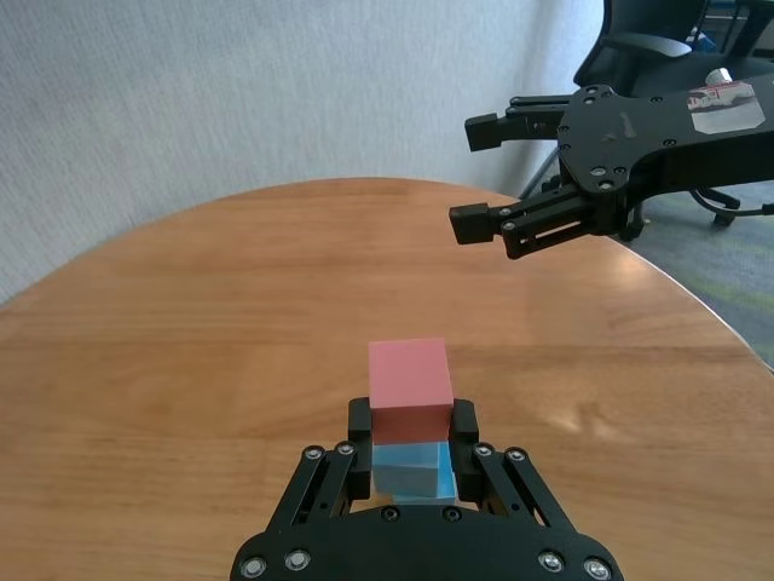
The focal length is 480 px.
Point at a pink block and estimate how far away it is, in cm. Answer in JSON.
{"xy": [413, 400], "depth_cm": 16.6}
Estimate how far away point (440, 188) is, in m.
0.48
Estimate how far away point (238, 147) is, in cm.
56.1
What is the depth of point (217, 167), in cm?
54.5
